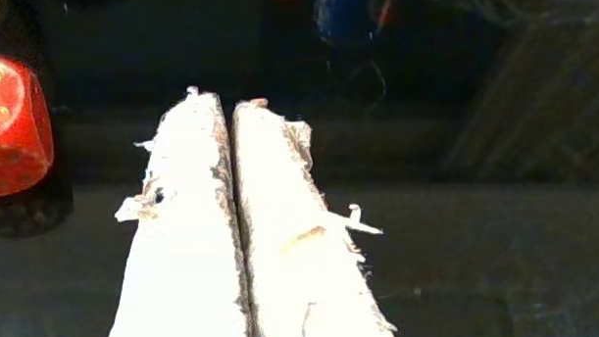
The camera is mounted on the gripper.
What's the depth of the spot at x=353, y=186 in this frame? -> 309 mm
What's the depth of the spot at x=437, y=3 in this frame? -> 374 mm
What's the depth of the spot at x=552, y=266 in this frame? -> 301 mm
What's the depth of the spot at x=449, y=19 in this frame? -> 368 mm
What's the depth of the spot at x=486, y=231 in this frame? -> 305 mm
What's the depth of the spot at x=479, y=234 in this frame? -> 304 mm
